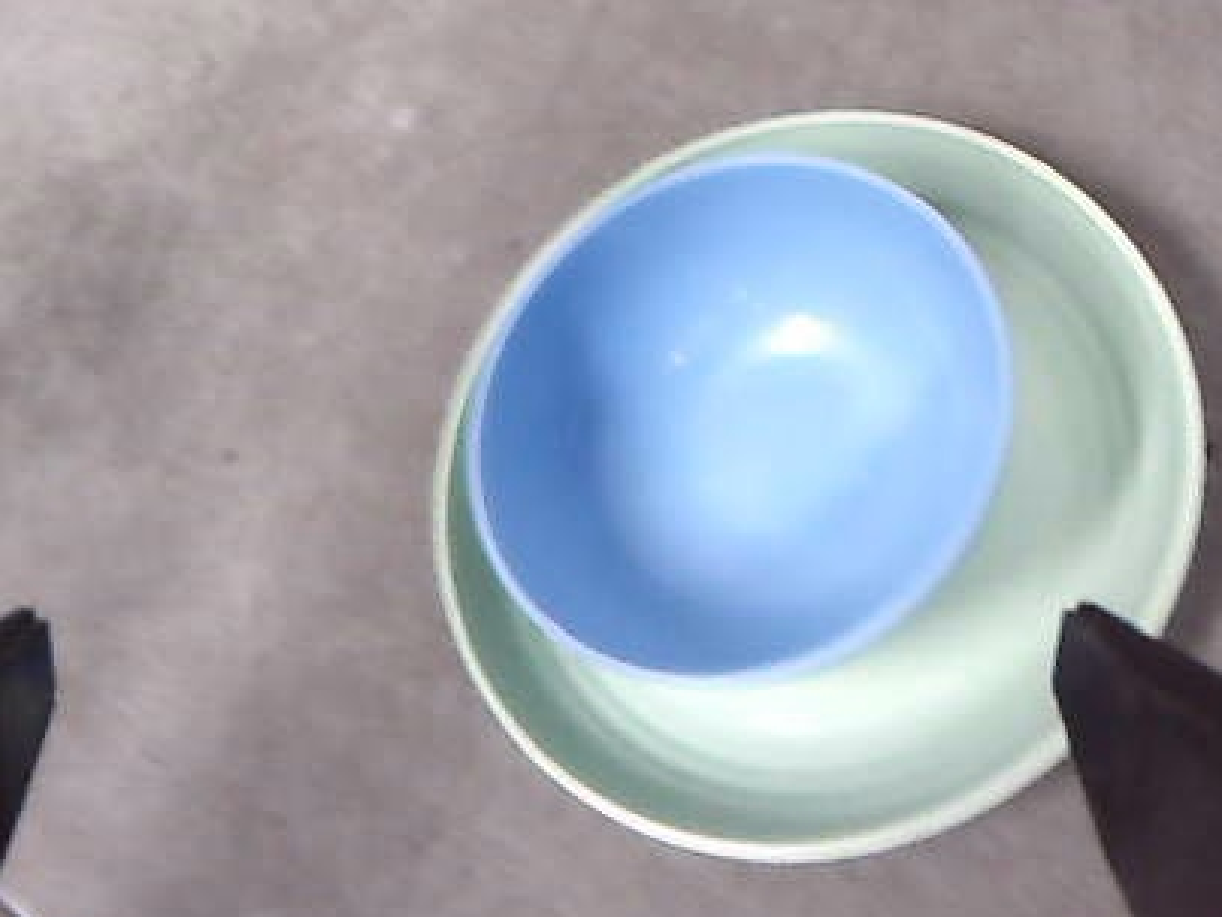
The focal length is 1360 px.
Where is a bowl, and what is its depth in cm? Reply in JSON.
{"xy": [736, 413], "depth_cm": 38.3}
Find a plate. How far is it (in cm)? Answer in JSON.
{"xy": [1093, 509], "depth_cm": 33.4}
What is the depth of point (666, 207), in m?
0.372
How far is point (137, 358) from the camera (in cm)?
50.0
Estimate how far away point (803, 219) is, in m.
0.364
